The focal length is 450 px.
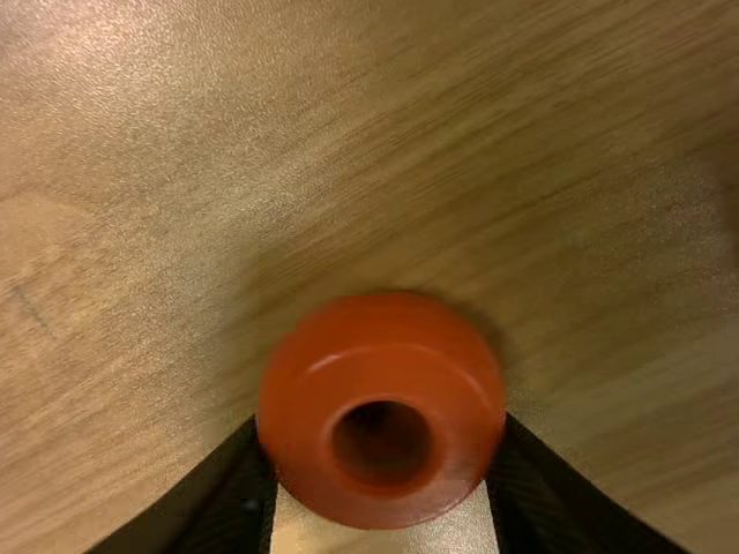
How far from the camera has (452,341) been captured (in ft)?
0.237

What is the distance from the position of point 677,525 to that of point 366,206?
107 millimetres

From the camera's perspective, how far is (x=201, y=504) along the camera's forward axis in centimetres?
6.1

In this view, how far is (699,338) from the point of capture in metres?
0.091

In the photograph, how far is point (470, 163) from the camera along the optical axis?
0.078 m

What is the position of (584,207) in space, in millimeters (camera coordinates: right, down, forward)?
(38, -12, 81)

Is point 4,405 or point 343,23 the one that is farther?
point 4,405

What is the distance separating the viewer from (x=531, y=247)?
0.272 ft

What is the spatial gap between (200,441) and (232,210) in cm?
5.0

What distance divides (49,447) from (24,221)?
0.049m

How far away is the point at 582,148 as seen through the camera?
0.077 m

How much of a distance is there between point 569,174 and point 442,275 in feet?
0.093

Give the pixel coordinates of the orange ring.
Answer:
[383, 347]

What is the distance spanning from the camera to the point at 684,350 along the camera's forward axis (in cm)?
9.1

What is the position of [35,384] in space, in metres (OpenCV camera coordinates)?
(-0.067, 0.022, 0.089)

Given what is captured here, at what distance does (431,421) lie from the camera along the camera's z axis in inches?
2.84

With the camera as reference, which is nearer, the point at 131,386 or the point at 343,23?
the point at 343,23
